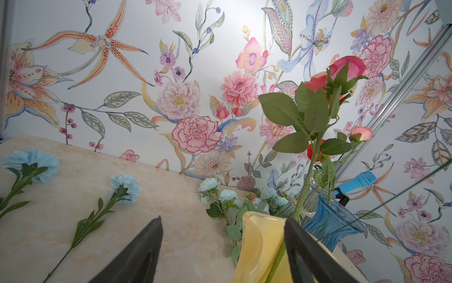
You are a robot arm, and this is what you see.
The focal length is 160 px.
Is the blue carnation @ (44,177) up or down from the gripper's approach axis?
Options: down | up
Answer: down
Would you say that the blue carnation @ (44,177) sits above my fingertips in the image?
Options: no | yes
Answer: yes
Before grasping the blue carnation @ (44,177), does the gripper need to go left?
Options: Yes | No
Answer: Yes
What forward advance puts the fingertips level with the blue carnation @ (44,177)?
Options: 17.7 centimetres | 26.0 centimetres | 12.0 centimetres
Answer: 17.7 centimetres
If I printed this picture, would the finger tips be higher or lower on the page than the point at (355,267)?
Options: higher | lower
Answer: higher
